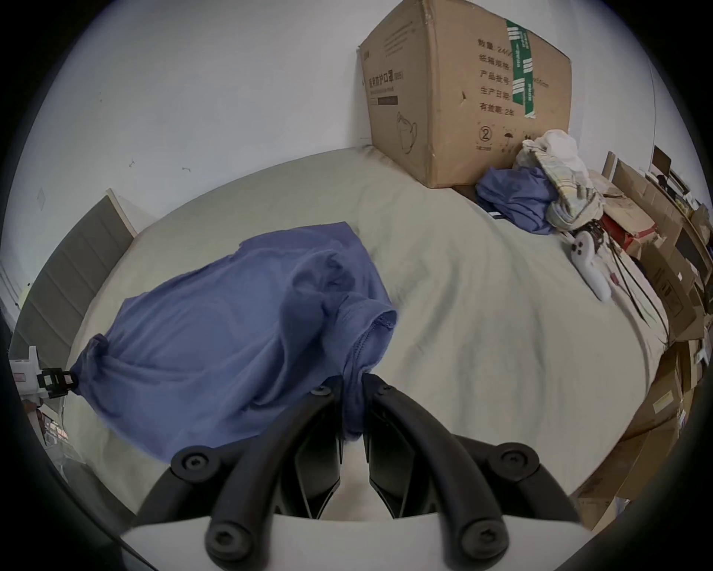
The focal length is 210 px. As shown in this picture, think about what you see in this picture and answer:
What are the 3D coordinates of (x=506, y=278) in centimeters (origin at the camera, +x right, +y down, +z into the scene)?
(20.9, -1.1, 24.6)

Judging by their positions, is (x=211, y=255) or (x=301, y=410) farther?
(x=211, y=255)

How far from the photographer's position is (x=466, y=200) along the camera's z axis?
0.397 metres

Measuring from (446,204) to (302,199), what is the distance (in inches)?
13.17

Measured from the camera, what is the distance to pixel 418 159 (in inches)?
18.39

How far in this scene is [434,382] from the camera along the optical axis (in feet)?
0.587

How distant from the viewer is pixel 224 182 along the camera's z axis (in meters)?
0.838

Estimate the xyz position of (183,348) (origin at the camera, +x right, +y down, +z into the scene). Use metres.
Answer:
(-0.232, 0.083, 0.213)

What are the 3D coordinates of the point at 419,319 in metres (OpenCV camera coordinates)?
(0.070, 0.038, 0.227)

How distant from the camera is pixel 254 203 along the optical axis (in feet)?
1.726

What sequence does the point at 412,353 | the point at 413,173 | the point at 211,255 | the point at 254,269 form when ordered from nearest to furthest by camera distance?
1. the point at 412,353
2. the point at 254,269
3. the point at 211,255
4. the point at 413,173

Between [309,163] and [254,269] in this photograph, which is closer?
[254,269]

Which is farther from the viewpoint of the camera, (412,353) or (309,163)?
(309,163)

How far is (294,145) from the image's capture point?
0.808 meters

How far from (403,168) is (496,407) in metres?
0.629

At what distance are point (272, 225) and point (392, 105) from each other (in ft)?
1.704

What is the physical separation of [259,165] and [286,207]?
2.003ft

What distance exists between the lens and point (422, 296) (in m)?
0.248

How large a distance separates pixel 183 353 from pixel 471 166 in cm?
67.2

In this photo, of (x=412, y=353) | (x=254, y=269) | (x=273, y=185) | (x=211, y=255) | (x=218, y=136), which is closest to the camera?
(x=412, y=353)

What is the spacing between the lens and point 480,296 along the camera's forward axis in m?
0.235

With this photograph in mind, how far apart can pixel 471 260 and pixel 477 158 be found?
32.8cm

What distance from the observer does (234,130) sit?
67.6cm
